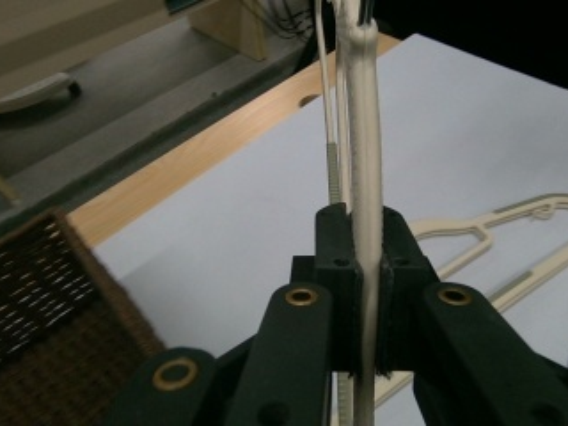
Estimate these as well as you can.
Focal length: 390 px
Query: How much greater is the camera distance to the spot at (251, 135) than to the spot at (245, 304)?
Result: 19.0 cm
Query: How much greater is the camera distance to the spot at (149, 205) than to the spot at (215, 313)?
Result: 12.6 cm
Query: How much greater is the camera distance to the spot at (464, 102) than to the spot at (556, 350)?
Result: 22.2 cm
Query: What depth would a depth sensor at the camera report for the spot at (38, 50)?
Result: 123.9 cm
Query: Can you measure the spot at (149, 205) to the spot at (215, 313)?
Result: 19.7 cm
